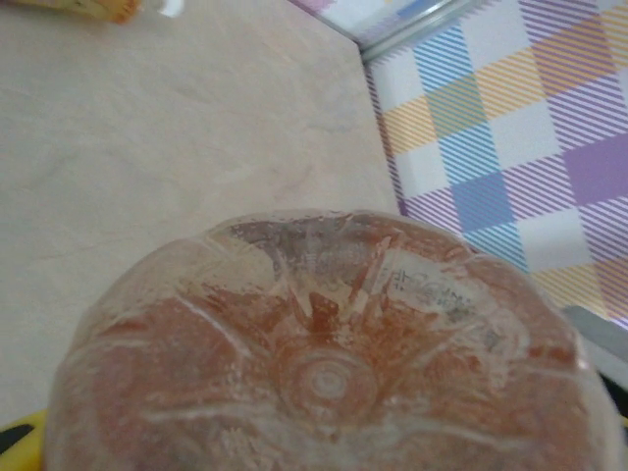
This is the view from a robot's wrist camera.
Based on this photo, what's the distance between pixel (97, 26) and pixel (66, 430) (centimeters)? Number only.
32.8
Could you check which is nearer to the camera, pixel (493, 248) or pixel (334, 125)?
pixel (334, 125)
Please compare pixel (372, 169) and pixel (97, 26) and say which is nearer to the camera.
pixel (97, 26)
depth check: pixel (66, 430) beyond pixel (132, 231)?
No.
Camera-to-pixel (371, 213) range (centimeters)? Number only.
58.5
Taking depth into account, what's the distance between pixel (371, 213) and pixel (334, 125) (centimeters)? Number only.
14.2
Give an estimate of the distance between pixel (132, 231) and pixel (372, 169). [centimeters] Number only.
43.0
